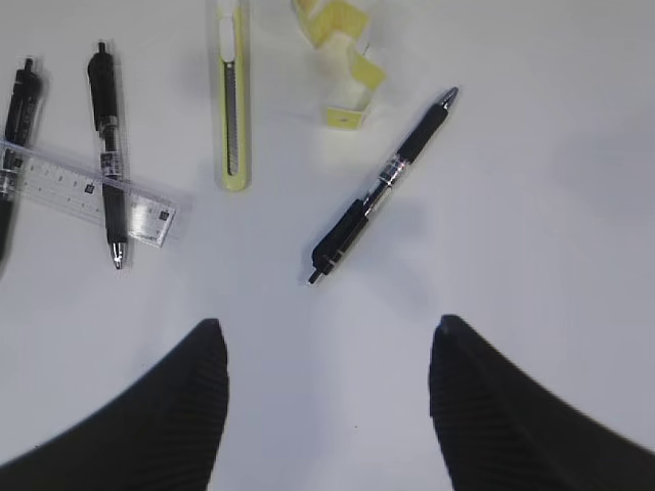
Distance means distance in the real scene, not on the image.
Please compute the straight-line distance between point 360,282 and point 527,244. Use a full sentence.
The direct distance between point 360,282 and point 527,244 works out to 4.0 inches.
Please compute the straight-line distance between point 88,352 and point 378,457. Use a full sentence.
The direct distance between point 88,352 and point 378,457 works out to 7.3 inches.
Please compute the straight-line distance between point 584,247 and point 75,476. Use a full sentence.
The direct distance between point 584,247 and point 75,476 works out to 11.7 inches.
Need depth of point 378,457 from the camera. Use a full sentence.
The photo places point 378,457 at a depth of 11.5 inches.
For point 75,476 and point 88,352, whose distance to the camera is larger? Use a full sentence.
Between point 75,476 and point 88,352, the greater distance from the camera belongs to point 88,352.
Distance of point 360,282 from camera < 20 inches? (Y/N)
Y.
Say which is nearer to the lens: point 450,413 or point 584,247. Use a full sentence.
Of point 450,413 and point 584,247, the one in front from the camera's view is point 450,413.
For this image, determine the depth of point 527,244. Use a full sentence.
The camera sees point 527,244 at a depth of 11.8 inches.
